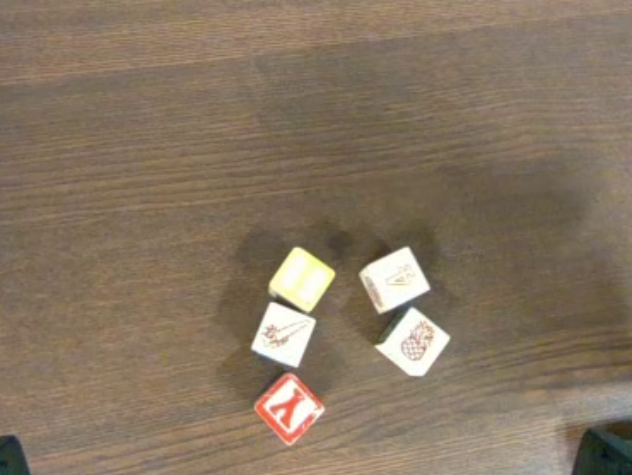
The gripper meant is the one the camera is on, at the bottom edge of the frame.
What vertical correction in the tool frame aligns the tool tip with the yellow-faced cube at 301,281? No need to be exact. 8 centimeters down
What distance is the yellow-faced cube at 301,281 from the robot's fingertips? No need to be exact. 24 centimeters
